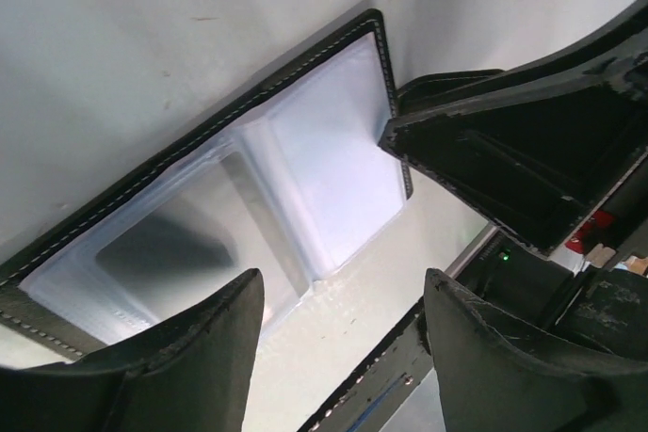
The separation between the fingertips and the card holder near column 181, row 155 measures seven centimetres.
